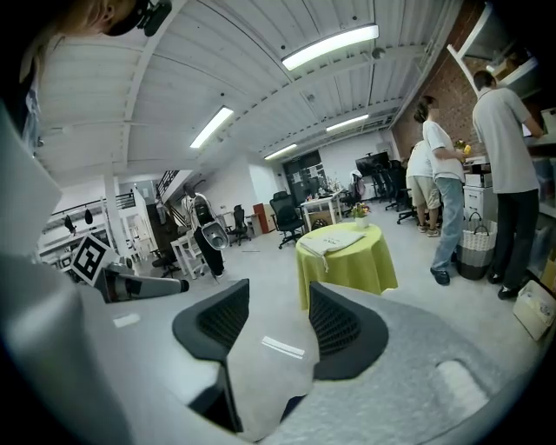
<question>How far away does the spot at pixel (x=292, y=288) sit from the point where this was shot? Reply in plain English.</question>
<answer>The depth is 1.31 meters.</answer>
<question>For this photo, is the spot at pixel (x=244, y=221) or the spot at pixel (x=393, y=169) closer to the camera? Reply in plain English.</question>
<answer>The spot at pixel (x=393, y=169) is closer to the camera.</answer>
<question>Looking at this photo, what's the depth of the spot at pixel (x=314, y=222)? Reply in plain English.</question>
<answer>About 2.41 meters from the camera.</answer>
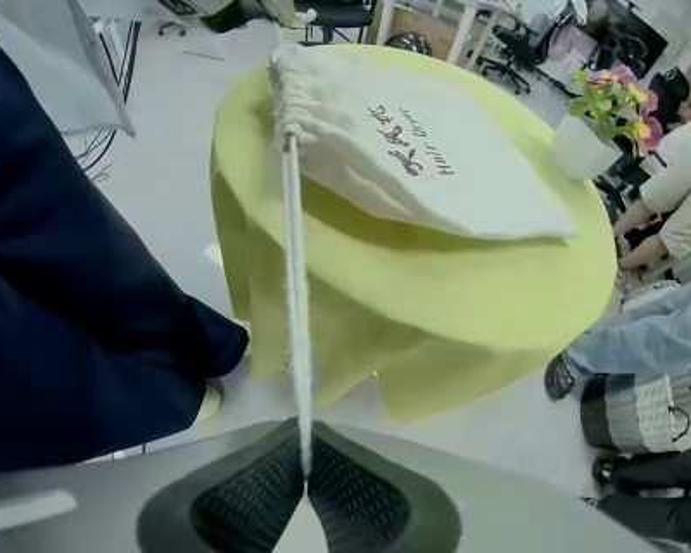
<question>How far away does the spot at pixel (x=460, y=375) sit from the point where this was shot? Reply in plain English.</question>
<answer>The depth is 0.20 meters.</answer>
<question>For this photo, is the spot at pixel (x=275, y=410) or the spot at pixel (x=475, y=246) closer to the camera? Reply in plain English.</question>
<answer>The spot at pixel (x=475, y=246) is closer to the camera.</answer>
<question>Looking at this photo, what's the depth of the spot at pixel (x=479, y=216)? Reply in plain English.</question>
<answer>About 0.19 meters from the camera.</answer>
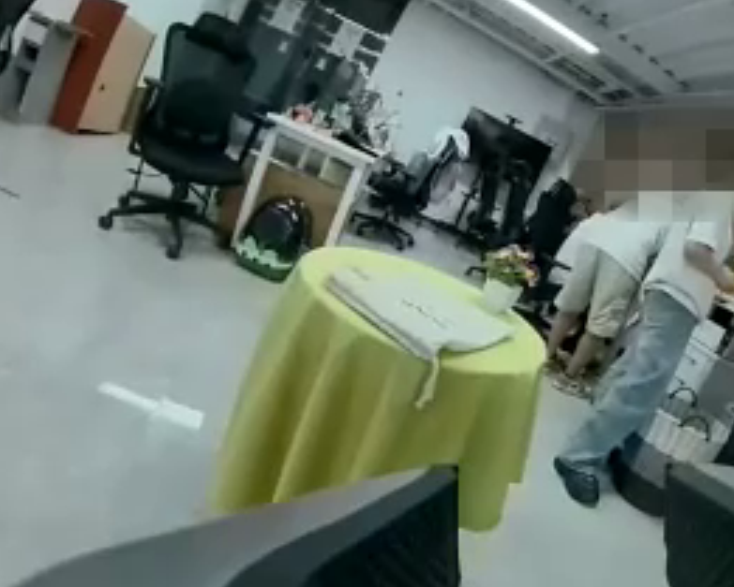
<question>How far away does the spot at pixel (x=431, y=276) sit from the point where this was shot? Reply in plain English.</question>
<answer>The depth is 1.01 meters.</answer>
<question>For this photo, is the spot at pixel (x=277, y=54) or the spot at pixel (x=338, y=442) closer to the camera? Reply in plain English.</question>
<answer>The spot at pixel (x=338, y=442) is closer to the camera.</answer>
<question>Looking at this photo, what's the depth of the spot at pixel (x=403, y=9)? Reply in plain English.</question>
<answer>About 4.68 meters from the camera.</answer>
